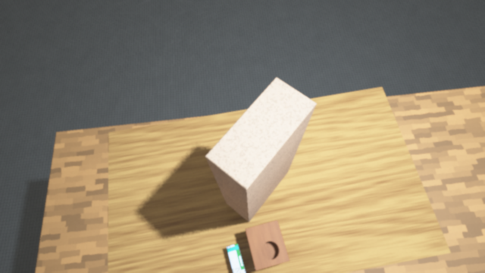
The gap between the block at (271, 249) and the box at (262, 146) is 12 mm.
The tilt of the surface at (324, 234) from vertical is 90 degrees.
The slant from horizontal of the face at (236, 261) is 0 degrees.
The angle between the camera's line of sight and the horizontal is 67 degrees.
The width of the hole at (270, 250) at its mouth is 26 mm.
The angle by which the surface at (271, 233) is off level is 0 degrees.
